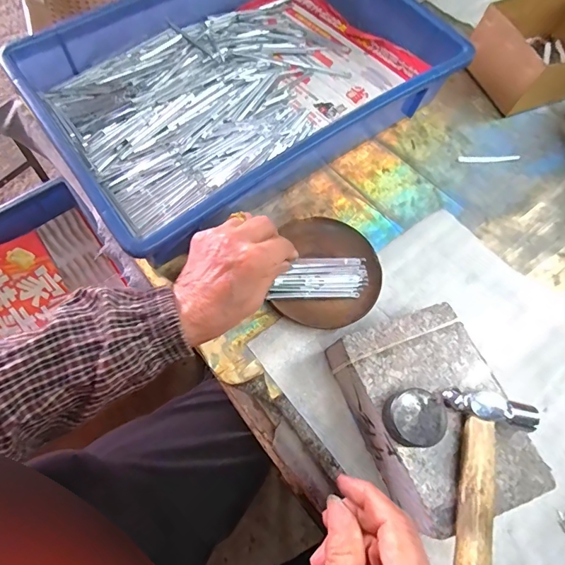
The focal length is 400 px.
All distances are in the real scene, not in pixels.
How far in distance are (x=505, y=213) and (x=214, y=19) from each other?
41.9 centimetres

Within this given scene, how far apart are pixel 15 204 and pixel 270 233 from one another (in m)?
0.52

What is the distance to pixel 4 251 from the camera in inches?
25.95

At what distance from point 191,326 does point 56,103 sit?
32.4 centimetres

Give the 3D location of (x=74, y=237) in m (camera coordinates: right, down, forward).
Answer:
(-0.371, -0.080, 0.684)

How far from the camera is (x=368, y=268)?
40.4cm

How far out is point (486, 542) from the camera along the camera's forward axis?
0.885 ft

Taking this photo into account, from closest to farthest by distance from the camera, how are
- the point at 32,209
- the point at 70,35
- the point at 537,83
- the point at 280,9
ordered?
the point at 70,35, the point at 537,83, the point at 280,9, the point at 32,209

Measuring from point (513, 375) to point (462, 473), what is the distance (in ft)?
0.47

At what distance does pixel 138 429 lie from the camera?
0.39 metres

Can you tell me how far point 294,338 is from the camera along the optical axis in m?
0.38

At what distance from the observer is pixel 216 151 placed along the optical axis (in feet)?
1.39

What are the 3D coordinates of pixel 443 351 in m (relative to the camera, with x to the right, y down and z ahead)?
(0.125, 0.054, 0.331)

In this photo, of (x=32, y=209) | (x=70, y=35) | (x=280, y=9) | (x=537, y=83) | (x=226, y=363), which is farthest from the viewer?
(x=32, y=209)

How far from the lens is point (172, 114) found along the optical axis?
43.0 cm

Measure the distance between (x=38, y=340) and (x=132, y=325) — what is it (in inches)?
2.50

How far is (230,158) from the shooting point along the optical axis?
422 millimetres

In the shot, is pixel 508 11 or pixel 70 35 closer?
pixel 70 35

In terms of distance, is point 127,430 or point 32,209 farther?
point 32,209

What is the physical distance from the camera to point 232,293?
29.7cm

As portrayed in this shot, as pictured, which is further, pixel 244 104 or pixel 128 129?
pixel 244 104

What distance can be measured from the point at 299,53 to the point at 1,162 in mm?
953

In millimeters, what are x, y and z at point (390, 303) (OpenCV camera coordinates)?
(105, 20, 407)
